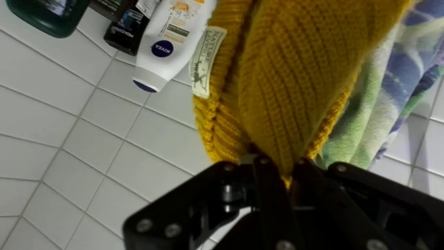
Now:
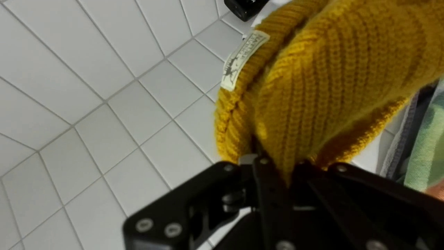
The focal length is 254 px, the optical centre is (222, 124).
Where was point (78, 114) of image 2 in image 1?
[18, 204]
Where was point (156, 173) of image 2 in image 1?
[107, 230]
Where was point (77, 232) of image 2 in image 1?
out of view
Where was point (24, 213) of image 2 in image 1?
out of view
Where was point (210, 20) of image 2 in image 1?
[104, 63]
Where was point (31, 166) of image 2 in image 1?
out of view
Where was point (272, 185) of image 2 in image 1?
on the gripper
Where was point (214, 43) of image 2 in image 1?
[116, 85]
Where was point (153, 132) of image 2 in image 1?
[91, 194]
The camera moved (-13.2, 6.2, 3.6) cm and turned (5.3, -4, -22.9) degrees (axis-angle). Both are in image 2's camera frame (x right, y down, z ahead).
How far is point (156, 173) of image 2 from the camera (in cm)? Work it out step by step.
Same point in image 1: (107, 230)
Lens distortion: small
Corrected for the turn = (107, 230) rotated by (-5.3, 4, 22.9) degrees = (88, 203)
Disparity in x = 88 − 156 = -68 px
Pixels from centre = 88 − 222 = -134 px
Depth = (focal length × move right − pixels from centre × move ahead) / disparity = (254 × (-13.2) − (-134) × 3.6) / (-68) = (-3352.8 − (-482.4)) / (-68) = -2870.4 / (-68) = 42.2 cm
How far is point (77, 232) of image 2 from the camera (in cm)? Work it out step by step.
Same point in image 1: out of view, so can't triangulate
Depth ≈ 40.5 cm
